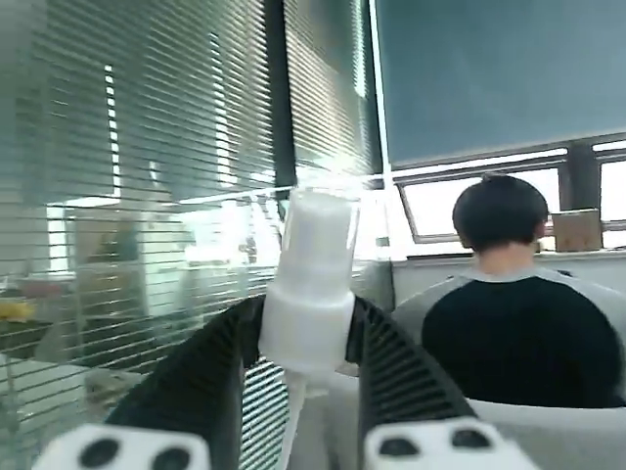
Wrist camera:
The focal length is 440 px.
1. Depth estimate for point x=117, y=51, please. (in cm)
~78 centimetres
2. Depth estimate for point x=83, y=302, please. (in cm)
~71 centimetres
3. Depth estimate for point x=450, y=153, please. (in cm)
~187 centimetres
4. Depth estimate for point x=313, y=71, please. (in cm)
~138 centimetres
